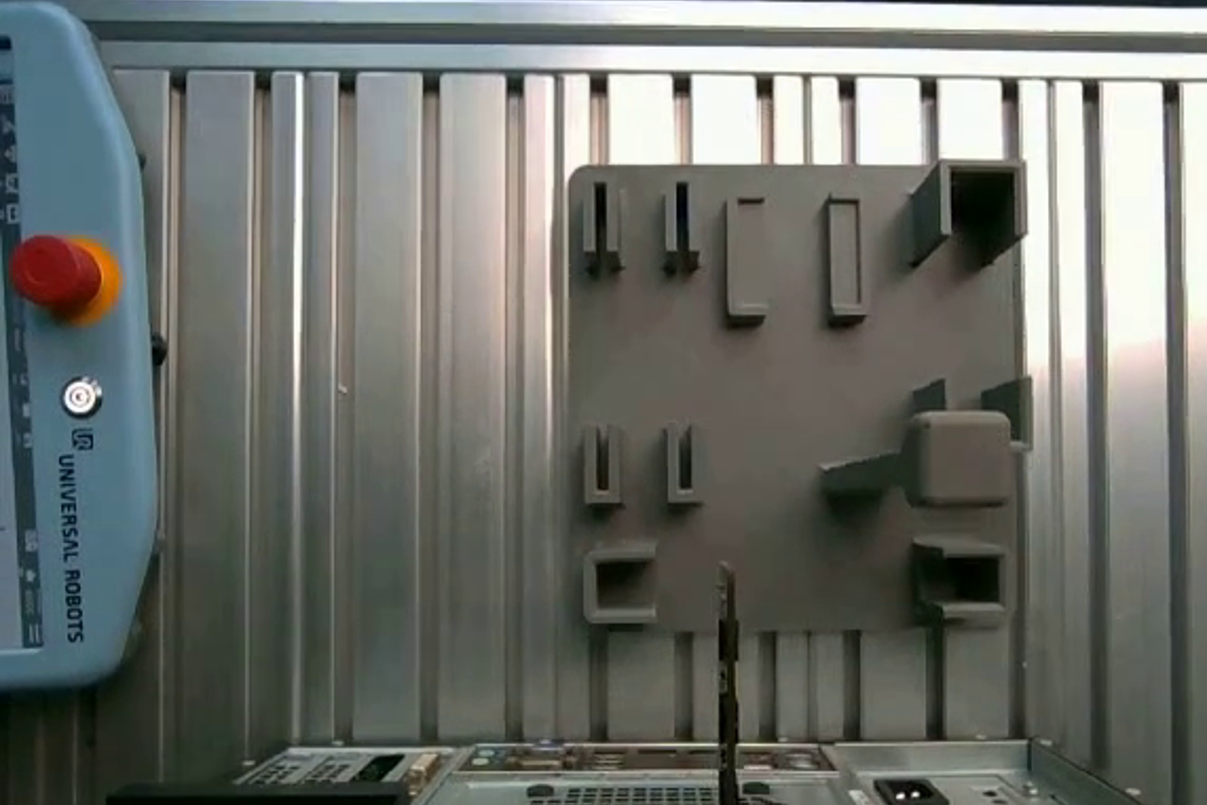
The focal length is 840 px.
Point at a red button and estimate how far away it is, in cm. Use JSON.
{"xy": [53, 269], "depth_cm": 33.1}
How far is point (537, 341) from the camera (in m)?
0.39
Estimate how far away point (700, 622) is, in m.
0.39
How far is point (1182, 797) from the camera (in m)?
0.39
